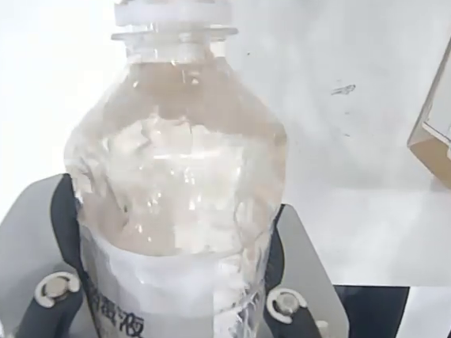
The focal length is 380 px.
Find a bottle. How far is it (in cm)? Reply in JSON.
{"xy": [176, 165], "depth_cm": 8.5}
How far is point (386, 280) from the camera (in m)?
0.290
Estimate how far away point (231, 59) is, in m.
0.203
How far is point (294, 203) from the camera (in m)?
0.252
